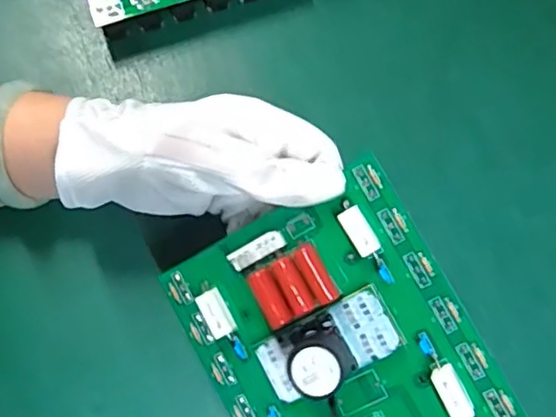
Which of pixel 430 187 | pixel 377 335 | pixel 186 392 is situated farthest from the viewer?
pixel 430 187

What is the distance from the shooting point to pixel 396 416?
0.28 metres

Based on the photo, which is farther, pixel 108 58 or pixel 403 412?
pixel 108 58

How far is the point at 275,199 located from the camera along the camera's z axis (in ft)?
0.90

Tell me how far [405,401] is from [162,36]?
0.882ft

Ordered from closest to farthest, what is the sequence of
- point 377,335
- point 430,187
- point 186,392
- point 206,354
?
1. point 377,335
2. point 206,354
3. point 186,392
4. point 430,187

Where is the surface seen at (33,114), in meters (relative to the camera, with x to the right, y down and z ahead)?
(-0.125, -0.048, 0.302)

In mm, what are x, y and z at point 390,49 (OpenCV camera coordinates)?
(76, -109, 405)

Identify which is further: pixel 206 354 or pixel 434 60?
pixel 434 60

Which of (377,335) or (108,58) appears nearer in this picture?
(377,335)

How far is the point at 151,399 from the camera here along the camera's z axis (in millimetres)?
340

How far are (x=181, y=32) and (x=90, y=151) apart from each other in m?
0.15

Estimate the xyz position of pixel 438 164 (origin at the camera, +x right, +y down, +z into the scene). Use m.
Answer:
(0.103, -0.029, 0.387)

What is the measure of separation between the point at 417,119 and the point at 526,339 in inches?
5.93

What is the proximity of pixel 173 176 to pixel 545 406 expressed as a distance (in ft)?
0.81

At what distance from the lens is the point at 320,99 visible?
39.6 centimetres

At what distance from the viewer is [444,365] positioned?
0.27m

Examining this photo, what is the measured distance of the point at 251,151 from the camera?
27.5cm

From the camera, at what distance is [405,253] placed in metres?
0.28

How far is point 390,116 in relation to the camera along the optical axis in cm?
39.5

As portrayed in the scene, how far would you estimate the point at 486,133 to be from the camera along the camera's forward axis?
1.289ft

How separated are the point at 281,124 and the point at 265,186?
0.123 feet
